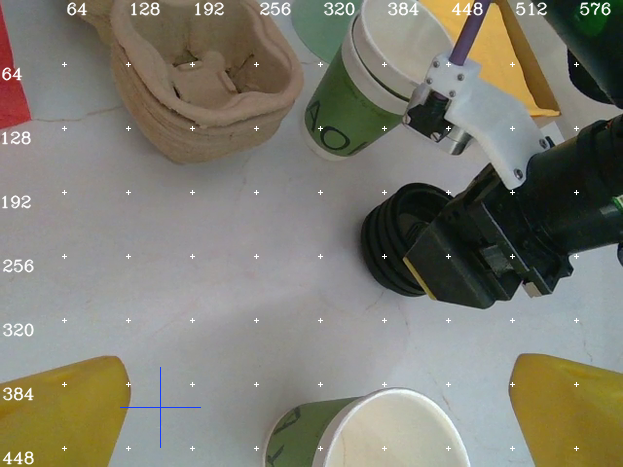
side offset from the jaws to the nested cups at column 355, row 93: Right: 2.9cm
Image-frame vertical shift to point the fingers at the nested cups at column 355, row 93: Up
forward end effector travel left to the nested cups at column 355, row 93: 22.8cm
